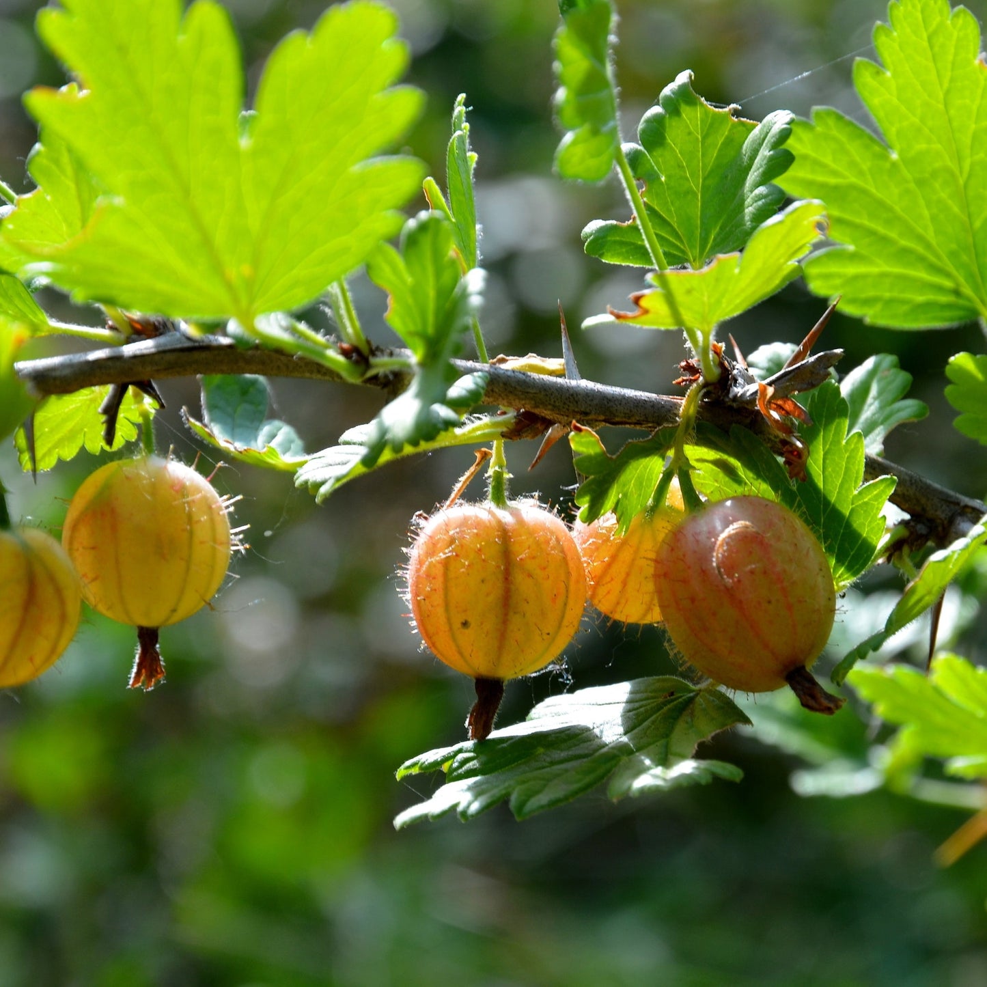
Input: distance camera the fruit stem seen at (x=680, y=453)
[meters] Number only.
Output: 0.132
Input: What's the depth of the ripe gooseberry seen at (x=147, y=549) in this frame? [meters] Number only.
Output: 0.135
Input: Please tell me the depth of the thorn seen at (x=935, y=628) as seen from the camera. [meters] Number only.
Output: 0.144
